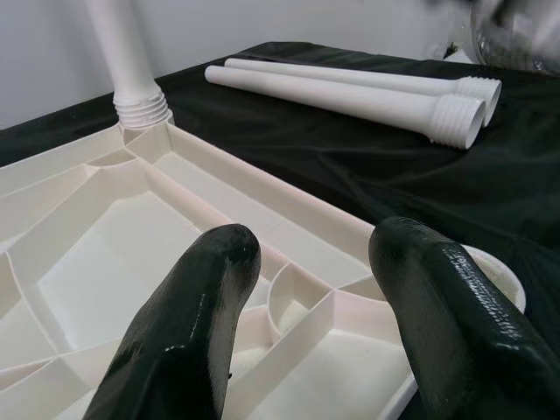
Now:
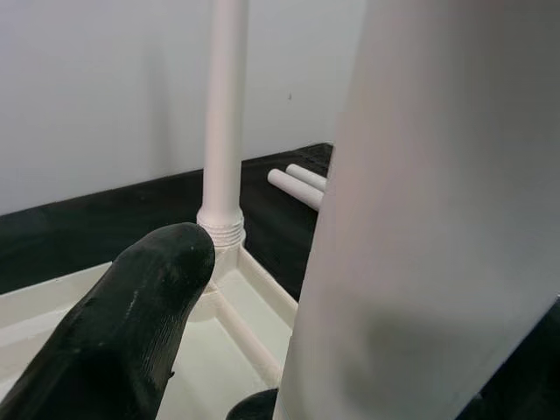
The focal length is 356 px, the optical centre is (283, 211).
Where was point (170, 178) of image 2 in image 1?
[102, 95]
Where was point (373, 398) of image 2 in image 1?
out of view
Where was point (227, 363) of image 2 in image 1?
[160, 222]
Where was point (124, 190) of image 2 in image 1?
[56, 113]
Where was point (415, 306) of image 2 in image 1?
out of view
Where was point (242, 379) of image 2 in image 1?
[174, 230]
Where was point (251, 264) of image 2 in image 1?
[175, 134]
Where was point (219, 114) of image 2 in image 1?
out of view
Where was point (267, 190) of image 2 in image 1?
[207, 89]
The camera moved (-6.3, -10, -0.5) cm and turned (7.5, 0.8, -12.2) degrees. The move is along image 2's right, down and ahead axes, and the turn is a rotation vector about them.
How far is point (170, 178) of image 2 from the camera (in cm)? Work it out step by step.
Same point in image 1: (102, 95)
Lens distortion: small
With the camera's turn undone = (102, 95) rotated by (-7.5, -0.8, 12.2) degrees = (126, 109)
Shift in y = 109 - 178 = -69 px
Pixels from centre = 109 - 211 = -102 px
Depth = (focal length * move down - pixels from centre * move ahead) / shift = (356 * (-10) - (-102) * (-0.5)) / (-69) = (-3560 - 51) / (-69) = -3611 / (-69) = 52.3 cm
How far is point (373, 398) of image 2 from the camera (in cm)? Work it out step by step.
Same point in image 1: out of view, so can't triangulate
Depth: about 6.2 cm
